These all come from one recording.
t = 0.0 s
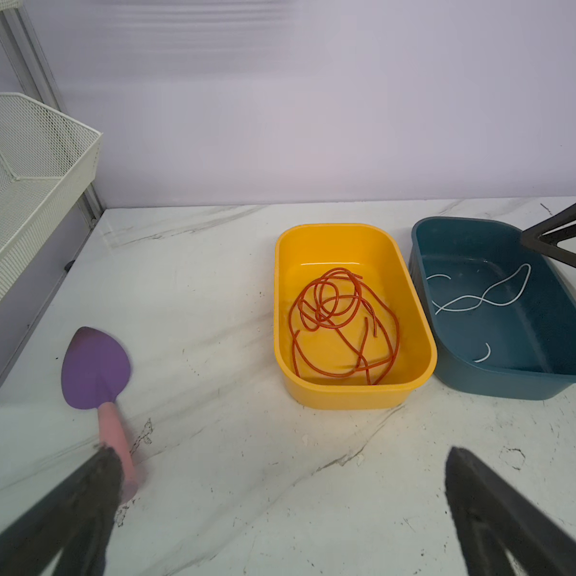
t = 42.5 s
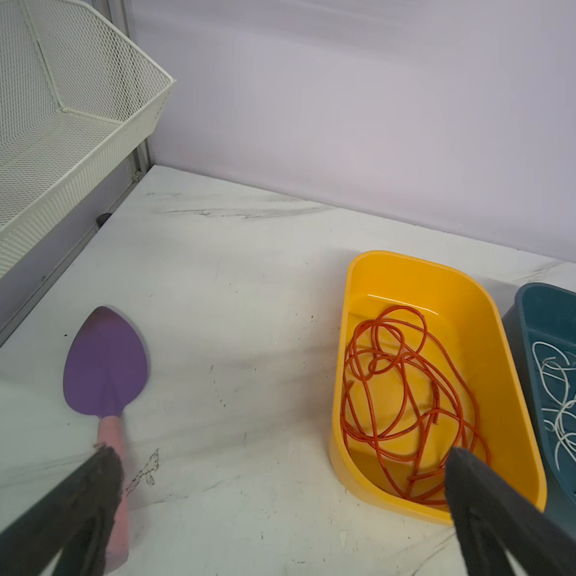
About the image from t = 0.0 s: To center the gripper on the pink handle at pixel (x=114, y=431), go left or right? Relative to the end effector, the pink handle at pixel (x=114, y=431) falls on the left.
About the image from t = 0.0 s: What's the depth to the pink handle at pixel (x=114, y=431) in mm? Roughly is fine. The range from the camera to the pink handle at pixel (x=114, y=431) is 314 mm.
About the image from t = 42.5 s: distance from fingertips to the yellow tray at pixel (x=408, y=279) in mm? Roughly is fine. The distance separating the yellow tray at pixel (x=408, y=279) from the fingertips is 338 mm.
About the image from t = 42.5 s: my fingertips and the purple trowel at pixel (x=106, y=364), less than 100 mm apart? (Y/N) N
